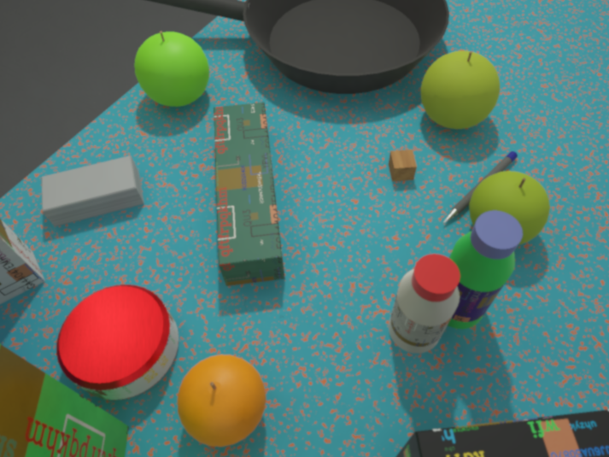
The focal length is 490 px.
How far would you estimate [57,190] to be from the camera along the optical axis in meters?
0.461

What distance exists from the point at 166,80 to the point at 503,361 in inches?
16.25

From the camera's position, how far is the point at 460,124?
49.4cm

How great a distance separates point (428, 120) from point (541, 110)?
127 millimetres

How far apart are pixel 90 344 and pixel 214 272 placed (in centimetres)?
11.7

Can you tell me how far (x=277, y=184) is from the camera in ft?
1.611

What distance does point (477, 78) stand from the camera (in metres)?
0.468

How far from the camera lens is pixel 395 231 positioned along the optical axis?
455mm

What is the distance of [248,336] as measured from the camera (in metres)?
0.402

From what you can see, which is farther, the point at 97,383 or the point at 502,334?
the point at 502,334

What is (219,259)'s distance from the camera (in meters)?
0.400

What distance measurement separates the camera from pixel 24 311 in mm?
422

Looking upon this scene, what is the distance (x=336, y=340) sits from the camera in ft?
1.304

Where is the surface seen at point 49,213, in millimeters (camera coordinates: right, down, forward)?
(-234, -13, 454)

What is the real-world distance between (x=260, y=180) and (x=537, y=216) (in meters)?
0.239

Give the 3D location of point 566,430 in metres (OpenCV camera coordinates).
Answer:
(0.107, 0.083, 0.196)

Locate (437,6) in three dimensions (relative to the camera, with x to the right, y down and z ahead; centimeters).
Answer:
(16.0, -26.6, 58.8)

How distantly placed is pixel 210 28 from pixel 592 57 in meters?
0.473

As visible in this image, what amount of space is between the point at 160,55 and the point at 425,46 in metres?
0.301
